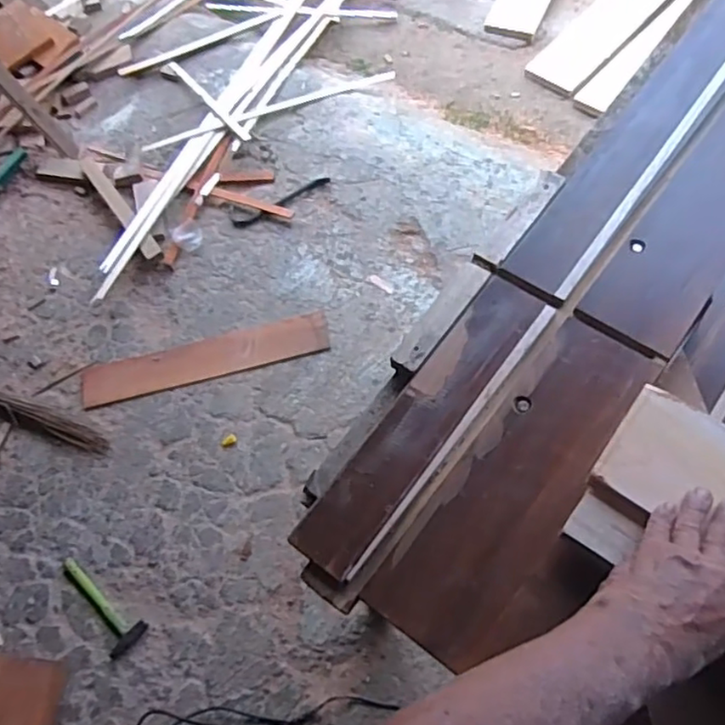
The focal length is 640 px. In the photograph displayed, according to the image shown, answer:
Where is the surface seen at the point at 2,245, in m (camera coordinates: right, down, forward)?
(-1.019, -0.331, 1.835)

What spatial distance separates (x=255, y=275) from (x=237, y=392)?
0.34m

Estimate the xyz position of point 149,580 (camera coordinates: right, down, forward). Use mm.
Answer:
(-456, 465, 1370)

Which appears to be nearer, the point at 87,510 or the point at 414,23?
the point at 87,510

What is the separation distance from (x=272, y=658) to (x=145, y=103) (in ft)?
5.53

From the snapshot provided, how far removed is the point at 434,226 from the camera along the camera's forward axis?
1717mm

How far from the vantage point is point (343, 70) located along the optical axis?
2.11m

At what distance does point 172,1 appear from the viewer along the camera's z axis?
2189 mm

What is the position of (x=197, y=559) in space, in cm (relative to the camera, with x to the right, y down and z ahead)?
(-35.5, 42.5, 138.0)

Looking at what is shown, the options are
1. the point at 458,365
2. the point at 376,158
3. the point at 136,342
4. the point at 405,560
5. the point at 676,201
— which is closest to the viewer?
the point at 405,560

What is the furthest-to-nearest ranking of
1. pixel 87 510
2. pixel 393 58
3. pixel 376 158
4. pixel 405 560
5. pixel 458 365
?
pixel 393 58 → pixel 376 158 → pixel 87 510 → pixel 458 365 → pixel 405 560

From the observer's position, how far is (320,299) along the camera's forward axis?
164.9 cm

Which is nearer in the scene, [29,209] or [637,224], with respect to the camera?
[637,224]

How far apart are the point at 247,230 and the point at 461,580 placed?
1403 millimetres

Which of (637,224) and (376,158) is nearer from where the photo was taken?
(637,224)

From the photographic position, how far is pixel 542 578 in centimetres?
53.6

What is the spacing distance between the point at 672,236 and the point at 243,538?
1.06m

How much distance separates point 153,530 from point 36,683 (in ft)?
1.15

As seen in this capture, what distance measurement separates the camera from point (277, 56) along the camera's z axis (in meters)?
2.06

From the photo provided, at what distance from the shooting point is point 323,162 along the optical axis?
6.061ft

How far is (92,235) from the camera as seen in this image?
178.1 centimetres

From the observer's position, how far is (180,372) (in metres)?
1.59

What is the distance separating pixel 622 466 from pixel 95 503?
4.140ft
